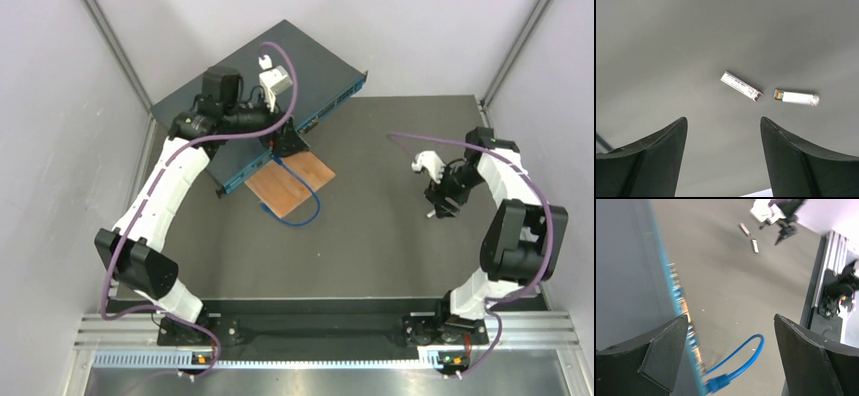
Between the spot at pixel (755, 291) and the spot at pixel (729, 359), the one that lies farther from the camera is the spot at pixel (755, 291).
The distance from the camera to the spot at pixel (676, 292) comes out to 16.3 centimetres.
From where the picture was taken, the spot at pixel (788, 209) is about 38.8 centimetres away.
